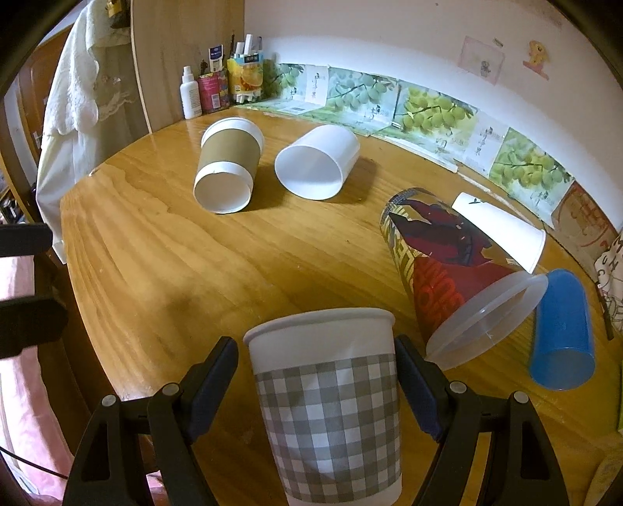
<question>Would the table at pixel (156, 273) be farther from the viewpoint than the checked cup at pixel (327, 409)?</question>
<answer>yes</answer>
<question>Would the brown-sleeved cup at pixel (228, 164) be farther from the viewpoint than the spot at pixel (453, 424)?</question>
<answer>yes</answer>
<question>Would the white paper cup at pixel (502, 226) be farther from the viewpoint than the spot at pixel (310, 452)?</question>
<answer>yes</answer>
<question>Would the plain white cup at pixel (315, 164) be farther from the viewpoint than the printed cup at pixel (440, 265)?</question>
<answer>yes</answer>
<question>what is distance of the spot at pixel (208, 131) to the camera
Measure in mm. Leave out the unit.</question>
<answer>195</answer>
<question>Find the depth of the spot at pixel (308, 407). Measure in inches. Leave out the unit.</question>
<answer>3</answer>
